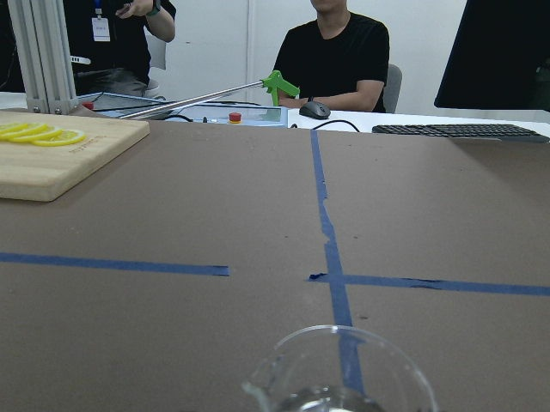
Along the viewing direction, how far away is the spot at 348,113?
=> 1267 millimetres.
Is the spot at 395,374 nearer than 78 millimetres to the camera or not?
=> No.
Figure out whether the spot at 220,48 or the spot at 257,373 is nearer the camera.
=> The spot at 257,373.
